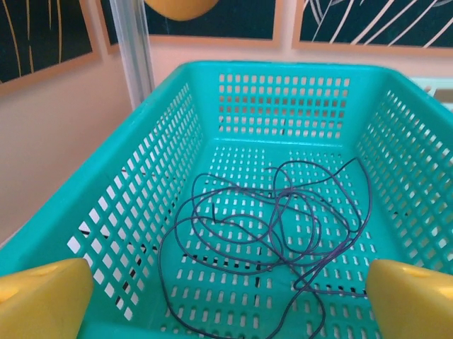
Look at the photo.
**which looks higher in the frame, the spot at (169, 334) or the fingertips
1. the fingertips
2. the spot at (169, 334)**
1.

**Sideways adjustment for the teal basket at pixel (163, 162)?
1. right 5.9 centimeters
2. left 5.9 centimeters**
2.

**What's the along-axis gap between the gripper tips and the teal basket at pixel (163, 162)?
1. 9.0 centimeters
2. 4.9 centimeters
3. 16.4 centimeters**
3.

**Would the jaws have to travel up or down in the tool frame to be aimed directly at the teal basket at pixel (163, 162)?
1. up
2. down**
2.

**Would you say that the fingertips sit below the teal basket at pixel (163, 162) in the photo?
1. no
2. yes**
2.

